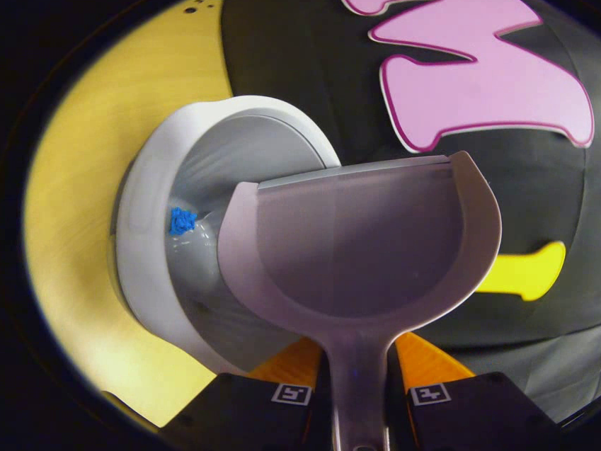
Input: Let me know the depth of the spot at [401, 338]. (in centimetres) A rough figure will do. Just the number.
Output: 10
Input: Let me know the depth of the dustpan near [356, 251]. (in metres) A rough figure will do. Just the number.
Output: 0.16
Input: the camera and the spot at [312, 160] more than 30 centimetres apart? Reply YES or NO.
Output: NO.
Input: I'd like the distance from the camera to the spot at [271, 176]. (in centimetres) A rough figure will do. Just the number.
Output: 21
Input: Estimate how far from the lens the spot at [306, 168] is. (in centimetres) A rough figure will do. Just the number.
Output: 20
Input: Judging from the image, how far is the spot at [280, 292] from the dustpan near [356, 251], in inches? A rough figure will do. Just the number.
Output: 3
